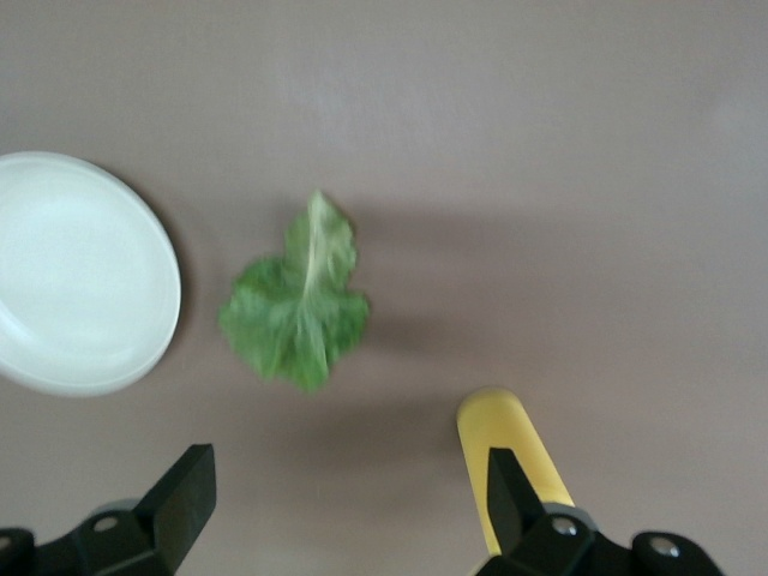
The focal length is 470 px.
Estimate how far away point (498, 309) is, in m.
0.404
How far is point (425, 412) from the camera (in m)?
0.431
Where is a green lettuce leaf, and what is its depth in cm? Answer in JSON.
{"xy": [298, 300], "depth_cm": 40.0}
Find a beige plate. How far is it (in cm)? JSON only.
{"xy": [79, 270], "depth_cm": 39.0}
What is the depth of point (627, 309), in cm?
40.4
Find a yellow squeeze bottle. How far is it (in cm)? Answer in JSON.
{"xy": [492, 423], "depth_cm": 38.7}
